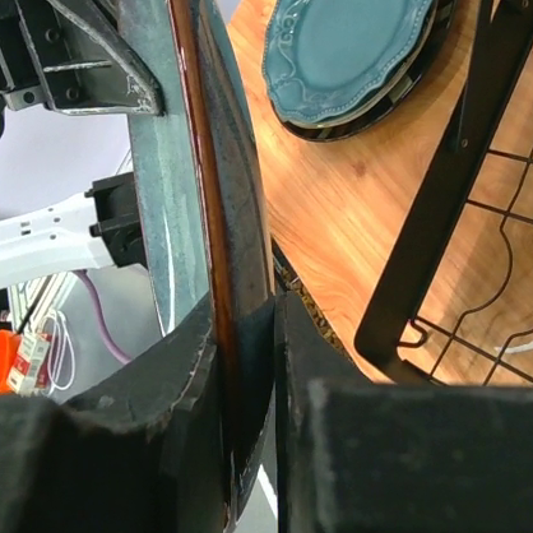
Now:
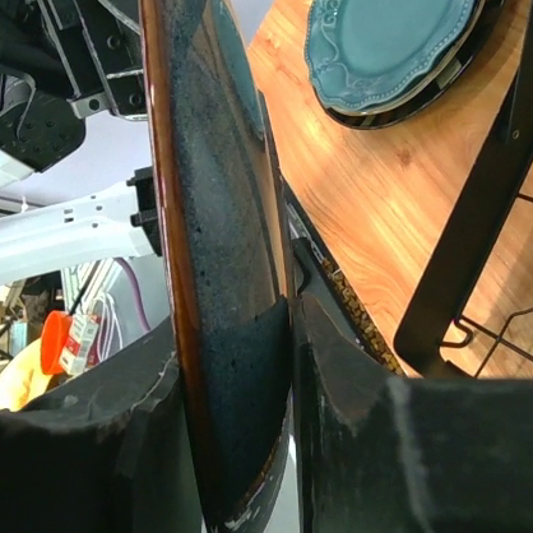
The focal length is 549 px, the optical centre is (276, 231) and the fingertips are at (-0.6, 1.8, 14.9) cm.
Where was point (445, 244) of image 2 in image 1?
[400, 248]
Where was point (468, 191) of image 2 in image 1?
[421, 198]
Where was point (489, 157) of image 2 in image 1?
[439, 165]
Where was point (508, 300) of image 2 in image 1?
[459, 300]
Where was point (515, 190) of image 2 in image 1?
[465, 195]
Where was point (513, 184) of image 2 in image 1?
[462, 190]
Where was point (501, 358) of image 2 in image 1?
[454, 356]
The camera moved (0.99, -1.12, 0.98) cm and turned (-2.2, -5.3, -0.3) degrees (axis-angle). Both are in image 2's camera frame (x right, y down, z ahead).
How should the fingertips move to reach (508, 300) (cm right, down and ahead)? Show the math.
Same point in image 1: (459, 300)
Lens distortion: small
Corrected for the turn = (459, 300) rotated by (2.2, 5.3, 0.3) degrees = (516, 282)
Shift in y = 282 - 300 = -18 px
Pixels from centre = 282 - 231 = 51 px
Depth = (focal length * move down - pixels from centre * move ahead) / shift = (549 * (-1.12) - 51 * 0.98) / (-18) = (-614.88 - 49.98) / (-18) = -664.86 / (-18) = 36.9 cm
Right of the camera = (x - centre x) * depth / focal length = (508 - 276) * 36.9 / 549 = 15.6 cm
Down from the camera = (y - centre y) * depth / focal length = (300 - 231) * 36.9 / 549 = 4.6 cm
Offset = (right, down, depth) - fingertips = (15.6, 4.6, 36.9) - (-0.6, 1.8, 14.9) = (16.2, 2.8, 22.0) cm
Would the fingertips close on that exact spot? no
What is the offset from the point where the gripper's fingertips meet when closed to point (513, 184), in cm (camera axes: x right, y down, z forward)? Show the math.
Same point in image 1: (462, 190)
Lens distortion: small
Corrected for the turn = (462, 190) rotated by (2.2, 5.3, 0.3) degrees = (522, 168)
Shift in y = 168 - 184 = -16 px
Pixels from centre = 168 - 231 = -63 px
Depth = (focal length * move down - pixels from centre * move ahead) / shift = (549 * (-1.12) - (-63) * 0.98) / (-16) = (-614.88 - (-61.74)) / (-16) = -553.14 / (-16) = 34.6 cm
Right of the camera = (x - centre x) * depth / focal length = (513 - 276) * 34.6 / 549 = 14.9 cm
Down from the camera = (y - centre y) * depth / focal length = (184 - 231) * 34.6 / 549 = -3.0 cm
Offset = (right, down, depth) - fingertips = (14.9, -3.0, 34.6) - (-0.6, 1.8, 14.9) = (15.5, -4.8, 19.7) cm
Would the fingertips close on that exact spot? no
